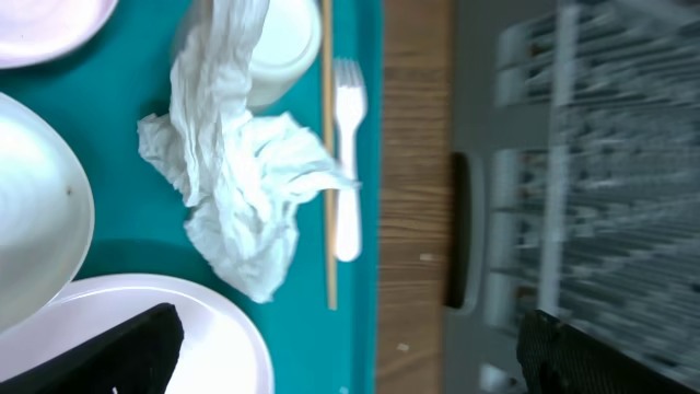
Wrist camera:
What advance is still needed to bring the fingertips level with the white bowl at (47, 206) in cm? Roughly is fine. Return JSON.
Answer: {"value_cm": 10}
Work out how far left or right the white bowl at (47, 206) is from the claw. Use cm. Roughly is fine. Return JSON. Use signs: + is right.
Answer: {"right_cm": -17}
